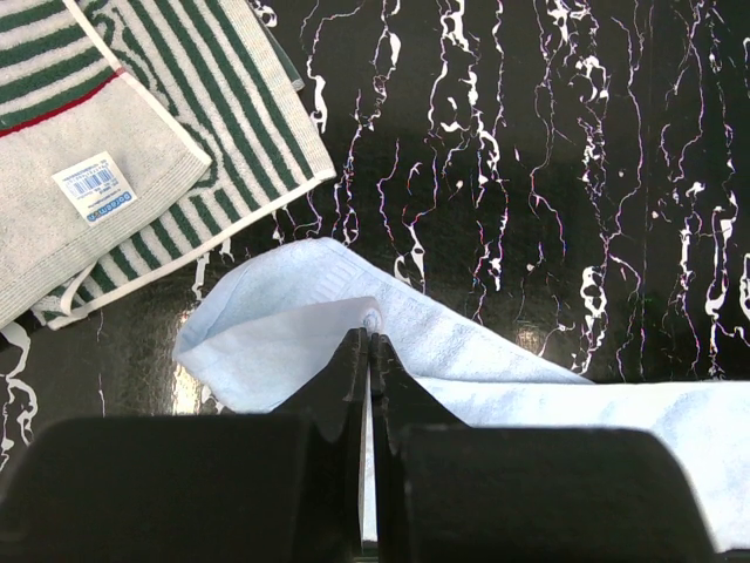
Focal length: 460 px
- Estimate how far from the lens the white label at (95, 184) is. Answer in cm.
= 28.5
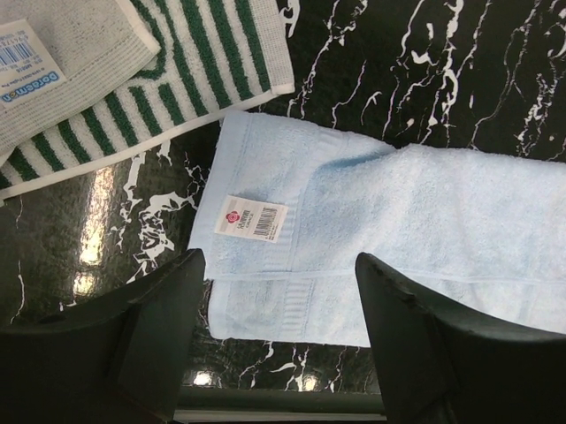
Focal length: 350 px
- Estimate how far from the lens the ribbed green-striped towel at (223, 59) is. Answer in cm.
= 22.0
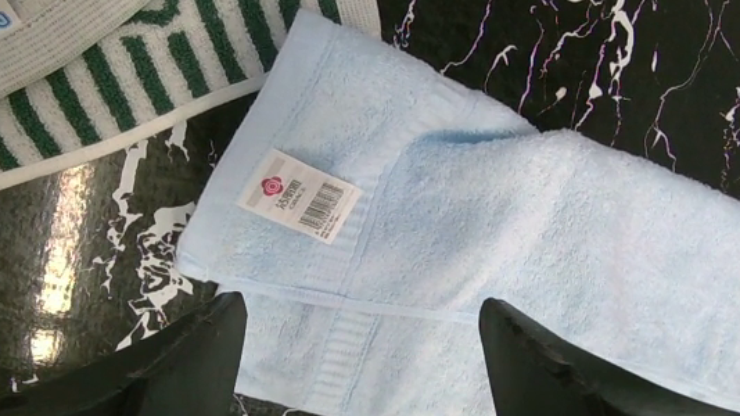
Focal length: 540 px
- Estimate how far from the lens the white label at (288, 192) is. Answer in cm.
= 23.0
